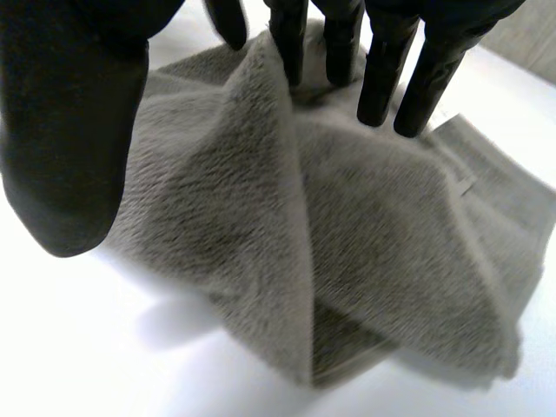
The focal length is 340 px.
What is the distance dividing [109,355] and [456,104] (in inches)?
19.82

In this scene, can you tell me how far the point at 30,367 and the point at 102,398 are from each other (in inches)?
1.41

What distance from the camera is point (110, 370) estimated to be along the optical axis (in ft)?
0.516

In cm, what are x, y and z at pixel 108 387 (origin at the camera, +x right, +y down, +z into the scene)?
(-7.5, 8.2, 15.3)

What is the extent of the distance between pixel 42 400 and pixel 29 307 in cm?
4.5

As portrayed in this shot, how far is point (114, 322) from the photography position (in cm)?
17.0

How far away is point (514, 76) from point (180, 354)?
673 mm

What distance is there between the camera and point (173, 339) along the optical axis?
0.170 metres

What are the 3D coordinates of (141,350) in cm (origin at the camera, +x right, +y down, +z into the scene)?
(-6.5, 7.0, 16.5)

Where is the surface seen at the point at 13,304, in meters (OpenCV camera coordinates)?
(-0.129, 0.049, 0.168)

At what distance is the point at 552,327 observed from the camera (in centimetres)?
22.4

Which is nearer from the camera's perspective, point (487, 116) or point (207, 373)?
point (207, 373)

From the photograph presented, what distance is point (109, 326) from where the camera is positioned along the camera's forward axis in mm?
169

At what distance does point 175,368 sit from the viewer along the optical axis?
6.40 inches

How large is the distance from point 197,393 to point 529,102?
60.5 cm

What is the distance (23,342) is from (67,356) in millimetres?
22

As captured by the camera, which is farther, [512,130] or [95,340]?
[512,130]

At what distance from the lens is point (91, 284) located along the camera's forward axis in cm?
17.9

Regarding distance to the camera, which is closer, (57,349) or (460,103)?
(57,349)

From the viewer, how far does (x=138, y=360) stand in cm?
16.2

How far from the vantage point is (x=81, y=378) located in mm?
153
